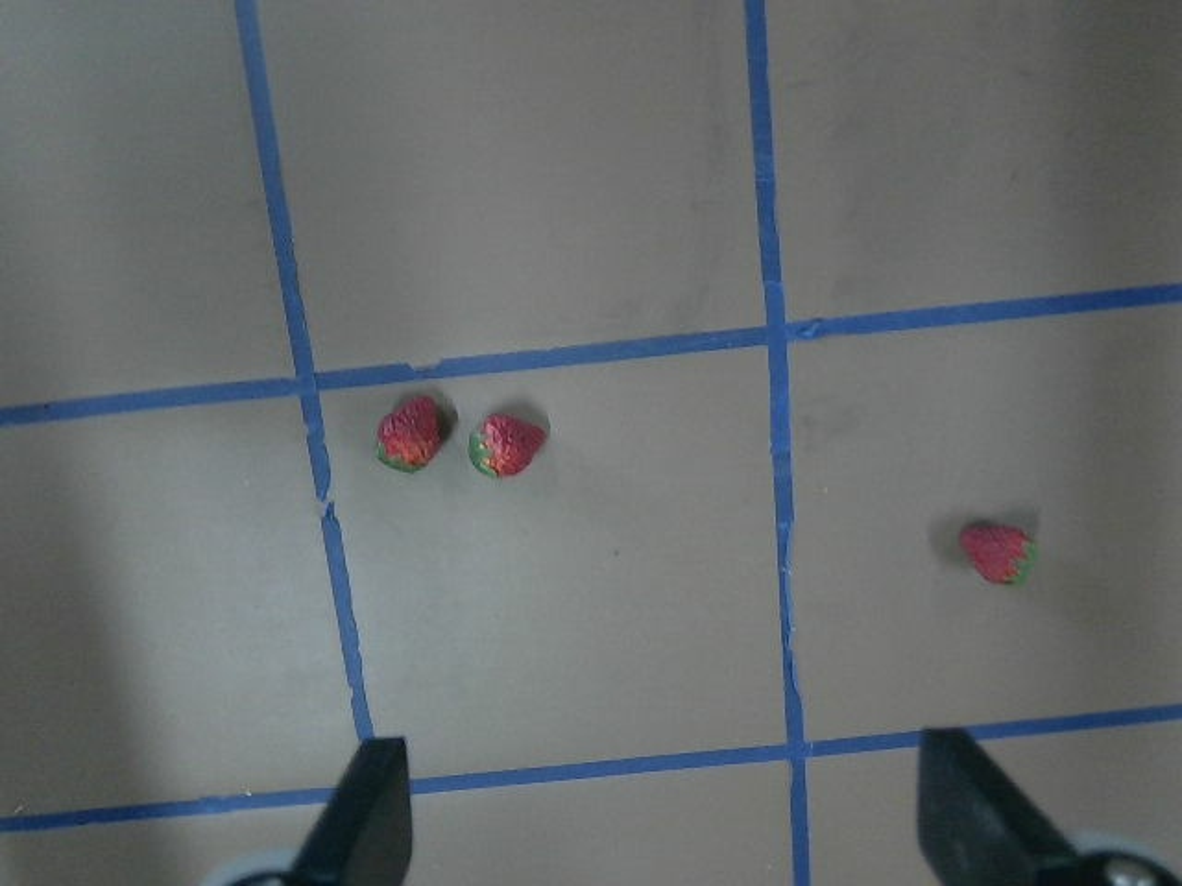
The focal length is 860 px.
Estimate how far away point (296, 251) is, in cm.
43.0
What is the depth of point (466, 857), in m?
0.503
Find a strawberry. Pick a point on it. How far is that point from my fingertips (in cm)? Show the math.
Where the fingertips would meet: pixel (658, 754), depth ~ 16.0 cm
Strawberry: pixel (1003, 552), depth ~ 43.9 cm
Forward = object depth - fingertip depth = 43.9 - 16.0 = 27.9 cm
Right of the fingertips ~ 19.8 cm
Down from the fingertips ~ -0.3 cm
Total distance = sqrt(forward**2 + right**2 + down**2) = sqrt(27.9**2 + 19.8**2 + (-0.3)**2) = 34.2 cm
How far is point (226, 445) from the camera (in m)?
0.450
